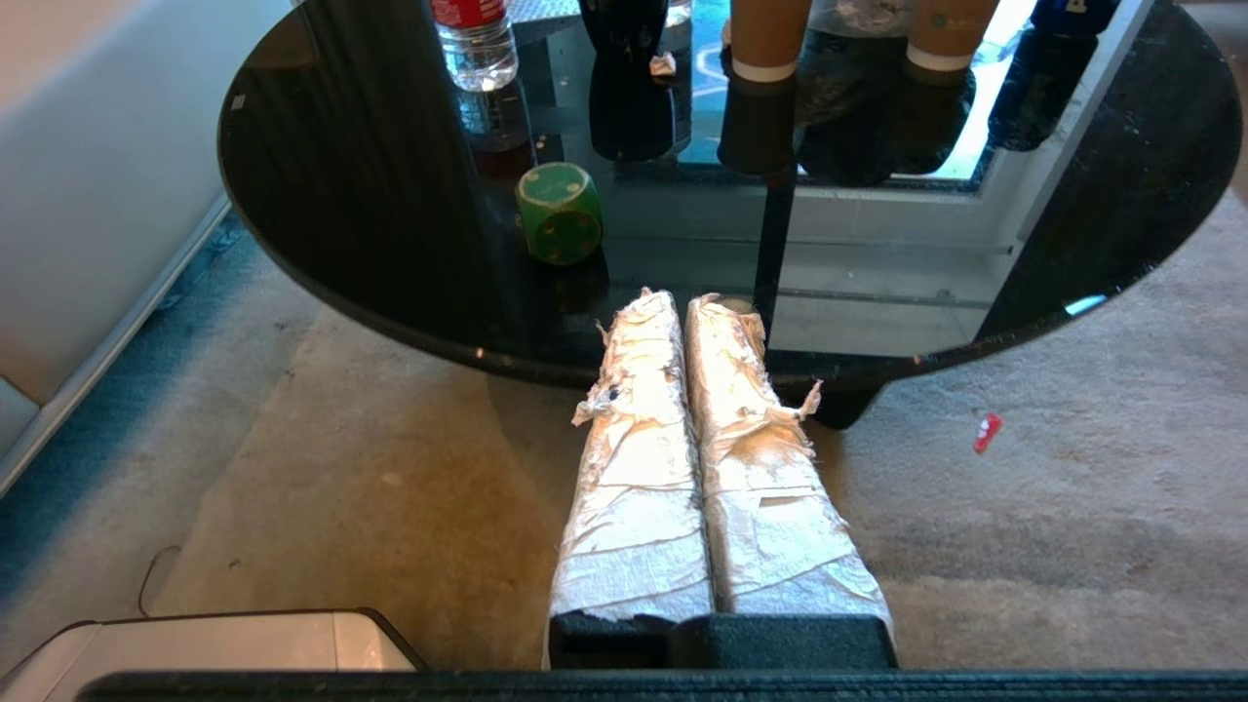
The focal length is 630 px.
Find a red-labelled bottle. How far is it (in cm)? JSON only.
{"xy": [474, 40], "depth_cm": 55.4}
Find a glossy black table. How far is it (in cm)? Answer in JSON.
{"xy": [1120, 195], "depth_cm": 45.0}
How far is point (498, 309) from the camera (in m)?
0.41
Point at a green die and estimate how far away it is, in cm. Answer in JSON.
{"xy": [558, 214], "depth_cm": 39.9}
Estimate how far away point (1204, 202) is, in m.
0.44
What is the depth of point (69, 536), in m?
0.82
